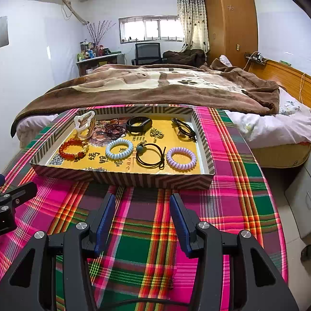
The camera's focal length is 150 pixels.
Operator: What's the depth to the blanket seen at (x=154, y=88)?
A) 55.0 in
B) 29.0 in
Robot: B
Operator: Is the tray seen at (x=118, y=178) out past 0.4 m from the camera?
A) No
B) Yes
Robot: A
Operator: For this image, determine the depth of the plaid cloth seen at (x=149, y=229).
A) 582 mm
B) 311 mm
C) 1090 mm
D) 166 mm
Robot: D
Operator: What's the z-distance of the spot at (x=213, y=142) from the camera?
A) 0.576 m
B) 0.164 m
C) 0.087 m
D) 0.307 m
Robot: D
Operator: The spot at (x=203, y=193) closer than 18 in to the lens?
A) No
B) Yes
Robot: B
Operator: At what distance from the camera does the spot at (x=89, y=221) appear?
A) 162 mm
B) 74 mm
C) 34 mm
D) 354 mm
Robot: B
